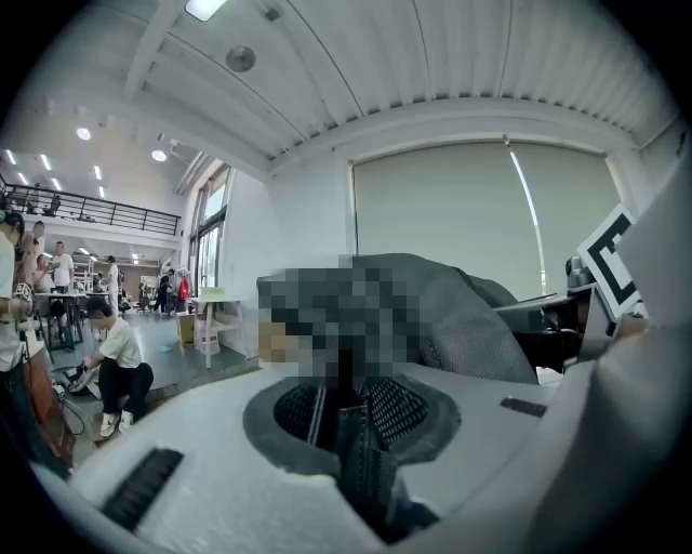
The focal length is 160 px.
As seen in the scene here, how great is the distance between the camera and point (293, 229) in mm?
1747

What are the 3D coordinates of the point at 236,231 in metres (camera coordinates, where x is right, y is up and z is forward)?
(-1.765, 0.723, 2.295)

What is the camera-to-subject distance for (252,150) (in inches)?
62.93

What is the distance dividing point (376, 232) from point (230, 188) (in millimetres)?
2967

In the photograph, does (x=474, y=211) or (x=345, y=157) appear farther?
(x=345, y=157)

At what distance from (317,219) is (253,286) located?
126.0 centimetres

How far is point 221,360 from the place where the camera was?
5.115ft

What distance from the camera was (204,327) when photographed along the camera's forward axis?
1650mm

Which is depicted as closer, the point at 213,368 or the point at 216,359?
the point at 213,368

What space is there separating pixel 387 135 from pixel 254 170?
5.409 feet

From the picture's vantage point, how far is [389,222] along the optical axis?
4.939ft

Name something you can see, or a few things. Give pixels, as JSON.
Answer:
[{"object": "black woven strap", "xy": [366, 476]}]

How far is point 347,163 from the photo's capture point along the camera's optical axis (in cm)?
162.4

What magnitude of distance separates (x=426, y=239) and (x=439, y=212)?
0.947 ft

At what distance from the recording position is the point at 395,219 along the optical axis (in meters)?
1.484

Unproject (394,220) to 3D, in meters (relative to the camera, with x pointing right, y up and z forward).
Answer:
(0.465, 0.536, 1.489)

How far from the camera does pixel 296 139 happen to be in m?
1.592
